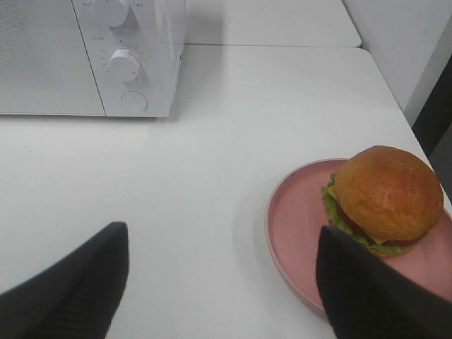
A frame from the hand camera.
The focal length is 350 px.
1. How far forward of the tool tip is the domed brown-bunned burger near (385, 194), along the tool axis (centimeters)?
18.2 centimeters more.
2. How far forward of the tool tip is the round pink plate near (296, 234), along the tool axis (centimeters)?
22.6 centimeters more.
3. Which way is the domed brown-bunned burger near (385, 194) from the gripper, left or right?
I'm going with right.
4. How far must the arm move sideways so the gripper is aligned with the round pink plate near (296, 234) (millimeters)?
Best guess: 82 millimeters to the right.
